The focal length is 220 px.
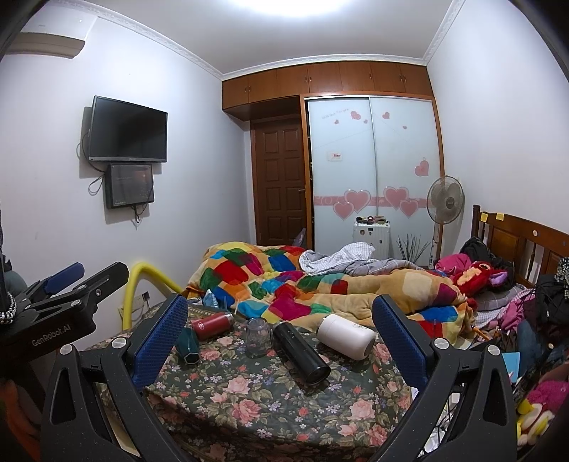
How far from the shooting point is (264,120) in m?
2.964

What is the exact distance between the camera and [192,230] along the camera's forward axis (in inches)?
81.87

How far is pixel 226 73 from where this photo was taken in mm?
2251

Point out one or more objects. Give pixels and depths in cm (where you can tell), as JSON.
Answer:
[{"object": "clear glass cup", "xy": [256, 336]}, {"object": "wooden headboard", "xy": [526, 245]}, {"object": "fan", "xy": [446, 206], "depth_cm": 147.4}, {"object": "red bottle", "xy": [212, 323], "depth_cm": 59.1}, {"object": "dark green cup", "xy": [188, 347], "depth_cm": 47.9}, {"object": "white cup", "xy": [346, 336], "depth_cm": 46.2}]

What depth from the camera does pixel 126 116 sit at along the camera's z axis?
1.096 m

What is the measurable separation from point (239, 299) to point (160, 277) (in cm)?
98.4

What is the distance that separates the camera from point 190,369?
460mm

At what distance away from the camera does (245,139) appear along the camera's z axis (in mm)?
3113

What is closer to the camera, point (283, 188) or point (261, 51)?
point (261, 51)

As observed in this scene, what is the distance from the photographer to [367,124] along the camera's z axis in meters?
2.026

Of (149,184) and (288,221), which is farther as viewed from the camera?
(288,221)

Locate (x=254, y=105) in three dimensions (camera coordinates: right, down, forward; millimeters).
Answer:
(-293, -1632, 2422)

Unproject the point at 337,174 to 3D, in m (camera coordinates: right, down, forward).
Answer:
(0.650, -0.656, 2.265)

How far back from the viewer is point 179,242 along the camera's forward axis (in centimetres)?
188.6

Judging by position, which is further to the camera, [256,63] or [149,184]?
[256,63]

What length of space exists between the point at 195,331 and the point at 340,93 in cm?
251.2

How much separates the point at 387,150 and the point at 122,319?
2.855 metres

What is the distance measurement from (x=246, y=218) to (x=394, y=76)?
282.2cm
